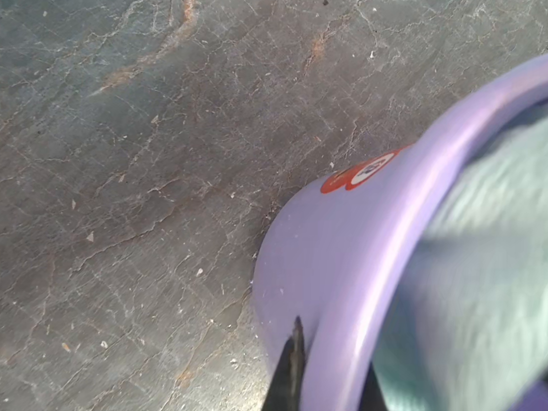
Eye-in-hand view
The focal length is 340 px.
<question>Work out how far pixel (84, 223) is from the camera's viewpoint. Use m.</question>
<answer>0.257</answer>
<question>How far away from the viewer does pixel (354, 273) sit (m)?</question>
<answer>0.064</answer>
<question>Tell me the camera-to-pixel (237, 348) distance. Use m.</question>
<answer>0.265</answer>
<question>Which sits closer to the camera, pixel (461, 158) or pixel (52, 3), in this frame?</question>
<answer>pixel (461, 158)</answer>
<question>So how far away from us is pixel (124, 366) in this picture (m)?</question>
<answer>0.253</answer>
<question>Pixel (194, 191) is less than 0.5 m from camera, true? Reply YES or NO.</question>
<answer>YES</answer>
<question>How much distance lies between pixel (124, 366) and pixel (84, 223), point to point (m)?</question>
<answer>0.096</answer>
